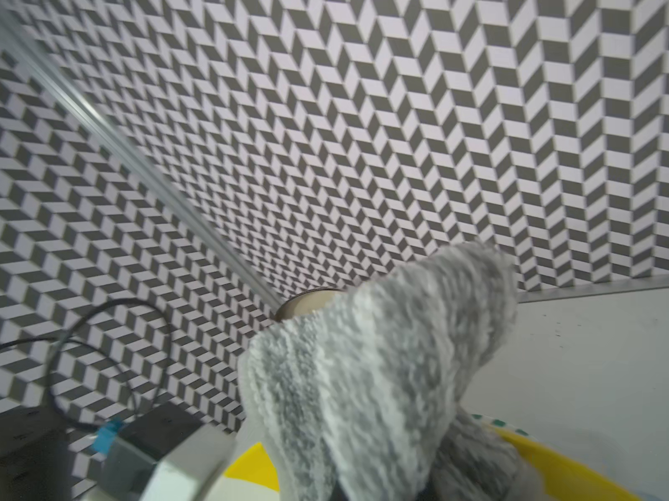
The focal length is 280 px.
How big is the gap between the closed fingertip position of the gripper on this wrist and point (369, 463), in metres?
0.038

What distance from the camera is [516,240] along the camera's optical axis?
1.356 ft

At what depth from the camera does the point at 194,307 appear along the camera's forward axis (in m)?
0.680

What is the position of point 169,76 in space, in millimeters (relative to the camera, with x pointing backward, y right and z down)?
(-452, -248, -246)

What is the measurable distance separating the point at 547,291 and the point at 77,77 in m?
0.867

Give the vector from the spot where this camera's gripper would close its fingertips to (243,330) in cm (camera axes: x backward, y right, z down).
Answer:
(-67.8, -24.8, 15.0)

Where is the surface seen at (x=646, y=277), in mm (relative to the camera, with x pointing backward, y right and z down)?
(-377, 461, 36)

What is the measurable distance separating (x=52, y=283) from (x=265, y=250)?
358 millimetres

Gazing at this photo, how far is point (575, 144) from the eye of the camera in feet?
1.013

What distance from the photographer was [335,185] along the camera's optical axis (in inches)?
18.62

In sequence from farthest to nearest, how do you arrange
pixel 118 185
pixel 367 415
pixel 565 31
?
pixel 118 185 → pixel 565 31 → pixel 367 415

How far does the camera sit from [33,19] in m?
0.482

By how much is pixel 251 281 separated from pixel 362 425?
2.472 ft

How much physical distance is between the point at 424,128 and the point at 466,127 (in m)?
0.052

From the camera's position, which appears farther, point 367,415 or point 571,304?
point 571,304

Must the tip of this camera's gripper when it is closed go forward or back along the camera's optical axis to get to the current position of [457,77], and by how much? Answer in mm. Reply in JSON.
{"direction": "forward", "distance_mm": 220}

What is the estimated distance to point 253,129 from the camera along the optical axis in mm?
460

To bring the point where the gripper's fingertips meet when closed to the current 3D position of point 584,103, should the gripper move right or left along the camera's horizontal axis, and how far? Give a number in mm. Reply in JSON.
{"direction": "right", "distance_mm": 261}

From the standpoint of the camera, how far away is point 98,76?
1.650 ft

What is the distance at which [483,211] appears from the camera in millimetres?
402

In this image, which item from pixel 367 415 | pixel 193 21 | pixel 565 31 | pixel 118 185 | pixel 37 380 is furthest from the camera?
pixel 118 185

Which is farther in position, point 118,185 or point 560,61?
point 118,185

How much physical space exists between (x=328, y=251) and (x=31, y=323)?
49.5 centimetres

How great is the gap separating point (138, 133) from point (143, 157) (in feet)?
0.166

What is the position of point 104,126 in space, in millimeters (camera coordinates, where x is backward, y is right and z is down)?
(-556, -419, -211)

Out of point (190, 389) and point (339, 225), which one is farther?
point (190, 389)

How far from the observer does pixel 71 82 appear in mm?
525
